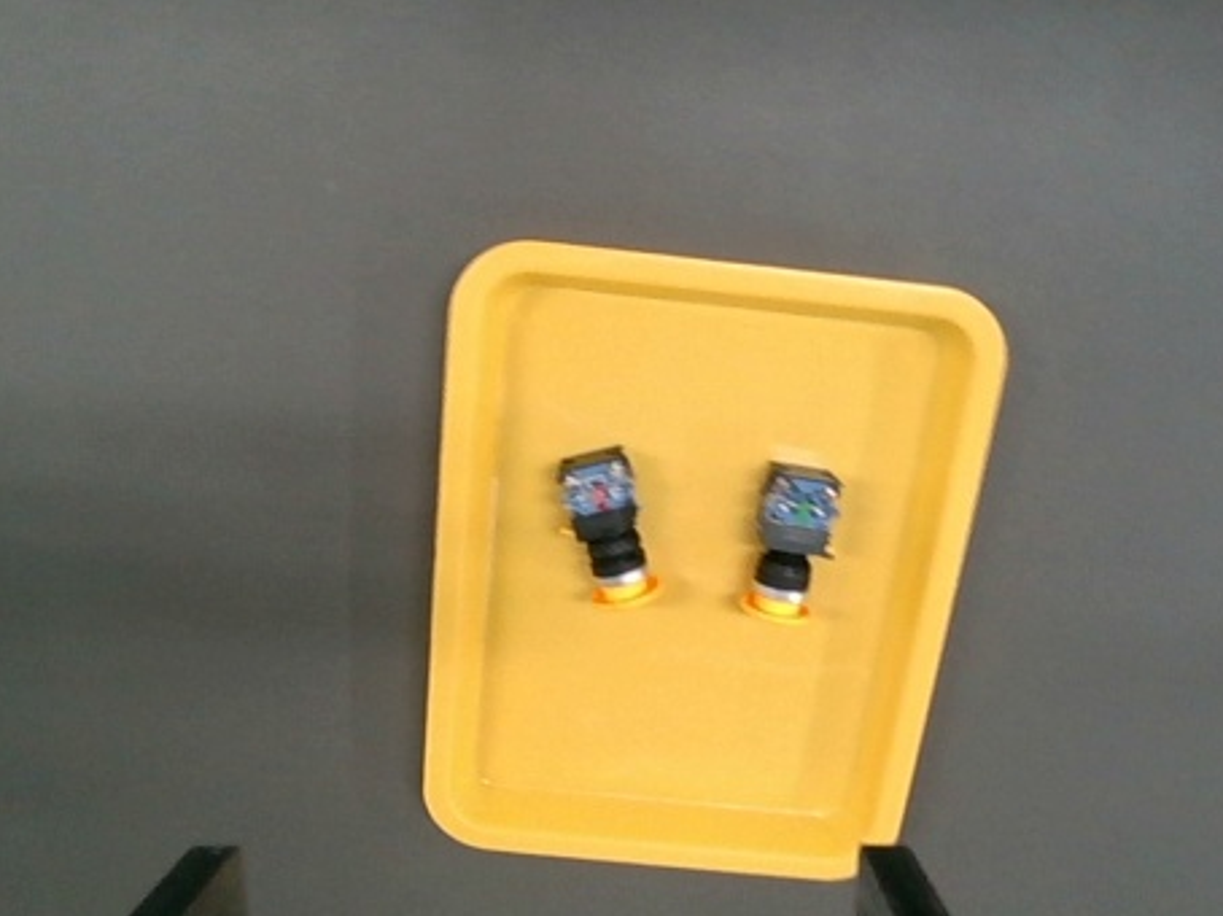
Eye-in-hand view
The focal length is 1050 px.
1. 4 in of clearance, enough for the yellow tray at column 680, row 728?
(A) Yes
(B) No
B
